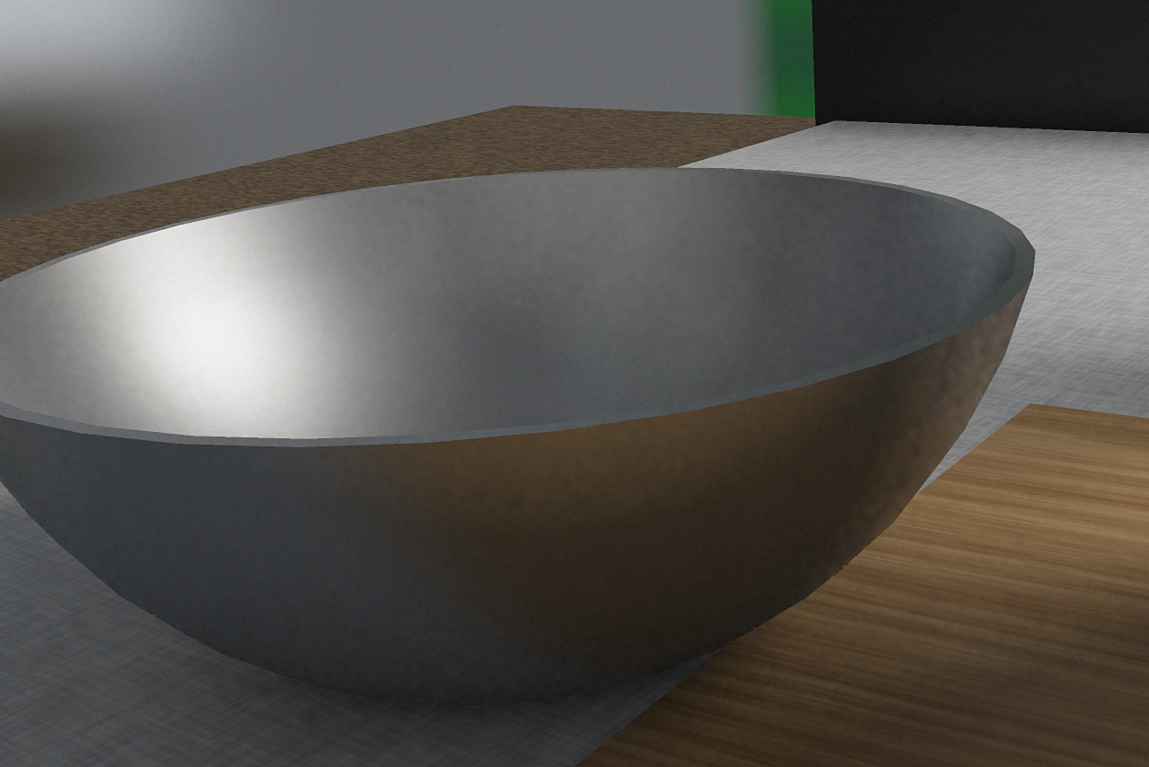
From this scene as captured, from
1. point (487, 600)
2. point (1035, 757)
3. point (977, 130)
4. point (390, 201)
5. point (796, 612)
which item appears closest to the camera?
point (487, 600)

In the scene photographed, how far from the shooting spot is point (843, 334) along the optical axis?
1.073 feet

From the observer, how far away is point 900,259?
0.32m

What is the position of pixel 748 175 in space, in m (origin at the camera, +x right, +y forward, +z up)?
(0.037, 0.352, 0.045)

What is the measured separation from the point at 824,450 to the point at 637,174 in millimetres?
160

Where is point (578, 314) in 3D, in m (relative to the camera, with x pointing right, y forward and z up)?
(0.001, 0.364, 0.015)

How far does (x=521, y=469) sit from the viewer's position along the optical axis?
199mm

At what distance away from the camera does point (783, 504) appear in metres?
0.22

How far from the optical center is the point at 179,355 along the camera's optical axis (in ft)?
1.10

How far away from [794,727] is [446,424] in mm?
130

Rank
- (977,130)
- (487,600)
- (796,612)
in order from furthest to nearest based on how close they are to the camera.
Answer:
(977,130) → (796,612) → (487,600)

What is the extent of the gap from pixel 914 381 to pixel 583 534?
0.05 meters

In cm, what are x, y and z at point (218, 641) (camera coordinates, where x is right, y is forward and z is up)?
(-5.3, 24.2, -3.8)

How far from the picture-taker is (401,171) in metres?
5.07

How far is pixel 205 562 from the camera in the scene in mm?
217

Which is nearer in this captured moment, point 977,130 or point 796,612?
point 796,612

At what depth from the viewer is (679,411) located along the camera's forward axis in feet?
0.66

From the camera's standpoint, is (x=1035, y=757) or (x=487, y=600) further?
(x=1035, y=757)

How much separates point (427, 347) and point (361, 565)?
156 mm

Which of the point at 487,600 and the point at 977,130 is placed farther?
the point at 977,130

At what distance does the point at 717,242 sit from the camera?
0.35 metres

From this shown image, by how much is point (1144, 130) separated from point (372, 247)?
47.3 centimetres
